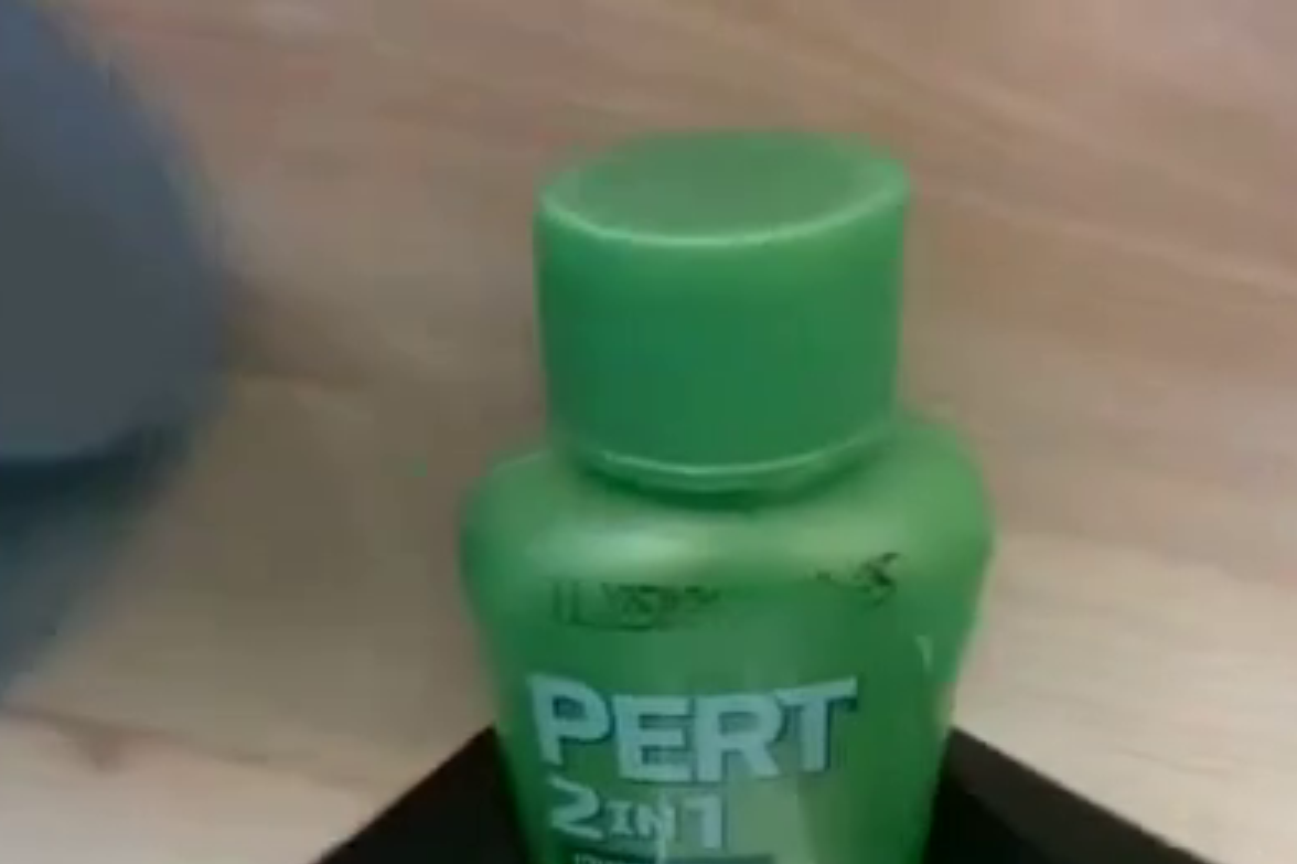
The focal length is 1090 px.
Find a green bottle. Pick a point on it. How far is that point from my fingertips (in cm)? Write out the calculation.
Where the fingertips would meet: pixel (738, 779), depth ≈ 10.9 cm
Green bottle: pixel (722, 663), depth ≈ 7.3 cm
Forward = object depth - fingertip depth = 7.3 - 10.9 = -3.6 cm
Right of the fingertips ≈ -0.5 cm
Down from the fingertips ≈ -1.4 cm
Straight-line distance = √(forward² + right² + down²) = √((-3.6)² + (-0.5)² + (-1.4)²) = 3.9 cm
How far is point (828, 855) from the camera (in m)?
0.082
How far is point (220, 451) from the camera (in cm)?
9.7
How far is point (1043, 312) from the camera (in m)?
0.086
